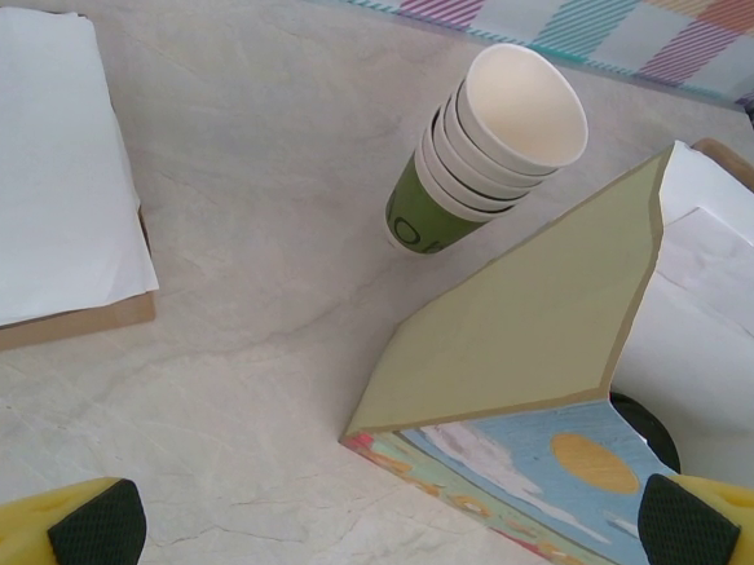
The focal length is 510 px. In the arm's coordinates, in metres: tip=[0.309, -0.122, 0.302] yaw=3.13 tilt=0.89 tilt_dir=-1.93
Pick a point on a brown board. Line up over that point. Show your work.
Brown board: pixel (120, 314)
Where the gripper would land: (226, 504)
Offset right in the image ~ -0.079 m
Offset up in the image ~ 0.111 m
Image right, in the arm's axes = (cos(yaw), sin(yaw)) = (cos(3.13), sin(3.13)) = (-1.000, 0.012)
Image up, in the arm's axes = (-sin(yaw), cos(yaw)) = (-0.012, -1.000)
Move = offset right * image right + offset up * image up = -0.079 * (-1.000, 0.012) + 0.111 * (-0.012, -1.000) = (0.078, -0.112) m
Target = tip + move = (0.309, -0.122) + (0.078, -0.112) = (0.387, -0.234) m
Distance to move = sqrt(0.078**2 + (-0.112)**2) = 0.136 m
Lined up already (within 0.02 m)? 0.136 >= 0.02, so no
